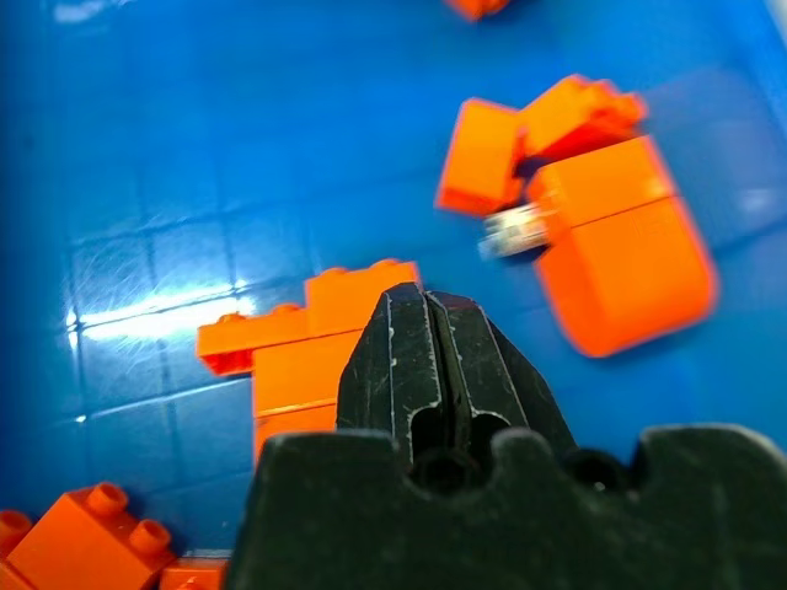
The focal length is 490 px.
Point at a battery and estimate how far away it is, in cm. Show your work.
Location: (517, 229)
Edge pixels: (504, 210), (517, 255)
Apparent size = sqrt((517 - 504)^2 + (255 - 210)^2) = 47 px
Physical size: about 1.3 cm
Distance from the camera = focal length * physical size / apparent size = 490 * 1.3 / 47 = 13.6 cm
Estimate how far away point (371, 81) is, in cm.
17.0
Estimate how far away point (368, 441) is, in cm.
6.1
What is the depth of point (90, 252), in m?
0.149
